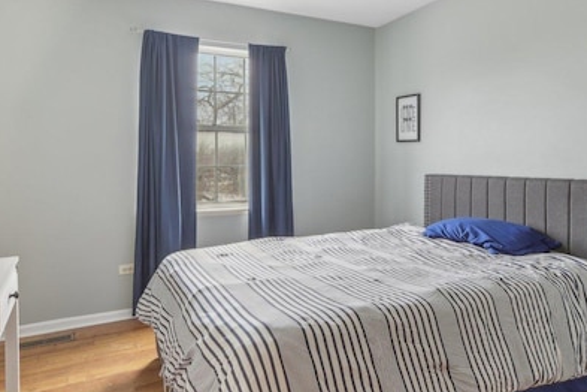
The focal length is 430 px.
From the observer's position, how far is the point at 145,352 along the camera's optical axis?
3.10 metres

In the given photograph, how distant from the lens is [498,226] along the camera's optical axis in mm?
2728

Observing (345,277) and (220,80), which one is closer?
(345,277)

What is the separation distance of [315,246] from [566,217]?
5.20 ft

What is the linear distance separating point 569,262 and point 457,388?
1082 mm

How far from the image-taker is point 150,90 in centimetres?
346

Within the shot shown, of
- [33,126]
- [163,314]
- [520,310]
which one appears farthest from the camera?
[33,126]

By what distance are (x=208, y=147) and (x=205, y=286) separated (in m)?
2.07

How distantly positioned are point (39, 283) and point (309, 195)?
7.54ft

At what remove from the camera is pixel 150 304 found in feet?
8.47

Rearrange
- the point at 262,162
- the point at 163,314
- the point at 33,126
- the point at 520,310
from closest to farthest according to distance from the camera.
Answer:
the point at 520,310 → the point at 163,314 → the point at 33,126 → the point at 262,162

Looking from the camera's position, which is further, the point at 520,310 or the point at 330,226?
the point at 330,226

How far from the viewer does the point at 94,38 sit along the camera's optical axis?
335cm

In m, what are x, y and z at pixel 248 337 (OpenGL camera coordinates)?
(-0.15, -0.47, -1.51)

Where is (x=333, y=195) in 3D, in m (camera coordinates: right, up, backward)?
(0.41, 0.02, -4.35)

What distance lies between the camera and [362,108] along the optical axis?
4.40m

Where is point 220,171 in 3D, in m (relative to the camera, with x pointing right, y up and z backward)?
(-0.66, 0.24, -3.97)

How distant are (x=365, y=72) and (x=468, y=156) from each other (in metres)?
1.55

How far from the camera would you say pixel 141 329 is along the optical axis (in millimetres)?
3528

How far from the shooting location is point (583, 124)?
8.31 ft

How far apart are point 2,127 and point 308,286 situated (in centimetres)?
260

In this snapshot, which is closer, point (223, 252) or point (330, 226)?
point (223, 252)

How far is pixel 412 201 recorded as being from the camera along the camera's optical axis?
402 cm
